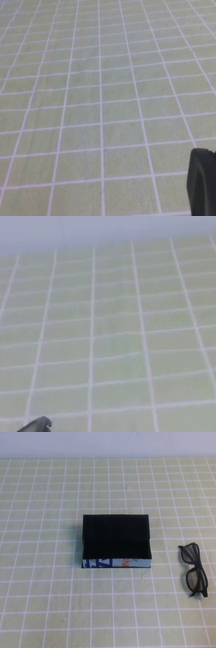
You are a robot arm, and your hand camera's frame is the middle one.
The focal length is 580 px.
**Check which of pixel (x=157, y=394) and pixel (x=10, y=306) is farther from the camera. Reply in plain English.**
Of pixel (x=157, y=394) and pixel (x=10, y=306), the more remote from the camera is pixel (x=10, y=306).

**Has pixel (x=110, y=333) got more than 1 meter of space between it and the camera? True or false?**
false

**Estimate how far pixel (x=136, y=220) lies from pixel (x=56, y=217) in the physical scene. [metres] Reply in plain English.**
Between pixel (x=56, y=217) and pixel (x=136, y=220), the distance is 0.101 meters.

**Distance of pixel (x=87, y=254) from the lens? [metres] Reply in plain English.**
The range from the camera to pixel (x=87, y=254) is 0.740 meters.

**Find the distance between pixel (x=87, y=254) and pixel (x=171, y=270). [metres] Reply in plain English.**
The distance separating pixel (x=87, y=254) and pixel (x=171, y=270) is roughly 0.122 meters.

